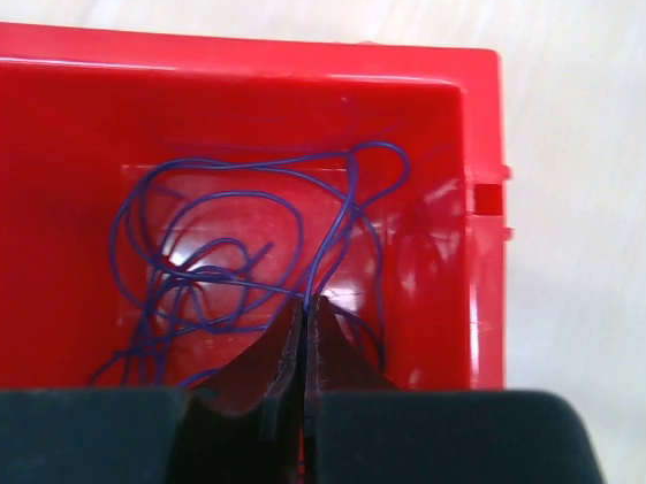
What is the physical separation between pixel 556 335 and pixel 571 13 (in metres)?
0.132

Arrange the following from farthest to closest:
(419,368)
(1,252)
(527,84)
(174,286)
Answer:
(527,84) → (174,286) → (419,368) → (1,252)

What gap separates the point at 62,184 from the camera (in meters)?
0.119

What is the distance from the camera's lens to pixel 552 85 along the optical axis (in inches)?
7.25

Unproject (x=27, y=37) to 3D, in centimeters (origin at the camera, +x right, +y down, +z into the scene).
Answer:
(-6.0, -4.1, 9.2)

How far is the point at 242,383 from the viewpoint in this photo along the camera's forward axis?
7.9 cm

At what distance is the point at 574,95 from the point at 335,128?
0.118m

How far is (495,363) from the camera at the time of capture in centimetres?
9.6

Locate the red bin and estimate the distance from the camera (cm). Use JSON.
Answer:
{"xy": [23, 107], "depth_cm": 9.8}

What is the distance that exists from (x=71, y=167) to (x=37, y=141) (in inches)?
0.73

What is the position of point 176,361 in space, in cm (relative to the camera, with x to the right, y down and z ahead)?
(-5.1, 4.2, 15.9)

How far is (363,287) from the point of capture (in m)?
0.163

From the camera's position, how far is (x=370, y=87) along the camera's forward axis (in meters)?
0.100

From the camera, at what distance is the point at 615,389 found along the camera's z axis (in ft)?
0.585

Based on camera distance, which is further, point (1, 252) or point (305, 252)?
point (305, 252)

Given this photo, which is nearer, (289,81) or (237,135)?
(289,81)

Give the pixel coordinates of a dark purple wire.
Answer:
(334, 228)

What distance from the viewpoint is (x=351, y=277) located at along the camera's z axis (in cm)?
16.4

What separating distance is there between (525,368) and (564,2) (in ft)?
0.494
